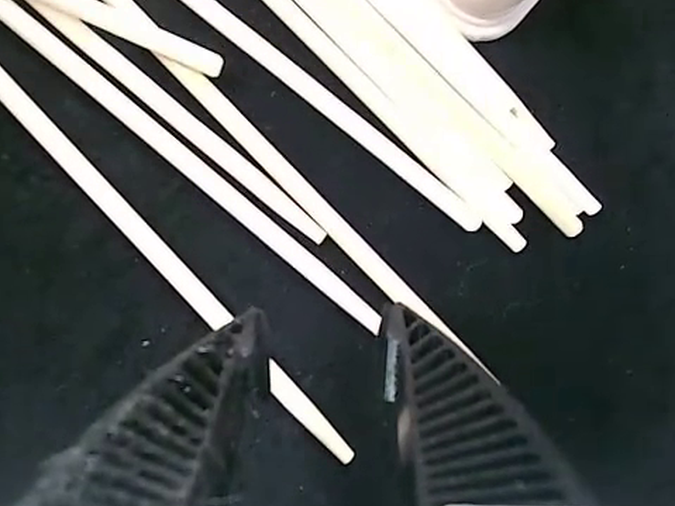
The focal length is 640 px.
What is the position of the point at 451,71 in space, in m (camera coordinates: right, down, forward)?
(0.033, -0.052, 0.183)

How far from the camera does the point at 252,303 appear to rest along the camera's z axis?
16.6cm

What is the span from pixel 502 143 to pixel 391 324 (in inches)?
3.26

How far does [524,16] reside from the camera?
0.641ft

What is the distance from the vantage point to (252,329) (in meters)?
0.132

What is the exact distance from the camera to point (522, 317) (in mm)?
184

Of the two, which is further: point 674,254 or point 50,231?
point 674,254

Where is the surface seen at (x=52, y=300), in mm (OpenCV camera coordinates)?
(-69, 12, 155)

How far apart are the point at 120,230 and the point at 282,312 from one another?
1.82 inches

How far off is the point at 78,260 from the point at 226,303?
38mm

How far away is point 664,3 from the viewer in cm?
20.8

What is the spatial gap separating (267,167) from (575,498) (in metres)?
0.113

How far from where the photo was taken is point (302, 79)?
0.174 metres

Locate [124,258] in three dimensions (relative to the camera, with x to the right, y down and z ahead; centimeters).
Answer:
(-5.4, 0.1, 16.0)

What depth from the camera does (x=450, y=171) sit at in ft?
0.593

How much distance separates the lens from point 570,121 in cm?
19.5

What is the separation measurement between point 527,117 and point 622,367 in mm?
78

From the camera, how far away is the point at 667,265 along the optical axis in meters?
0.197

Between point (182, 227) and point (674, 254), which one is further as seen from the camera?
point (674, 254)
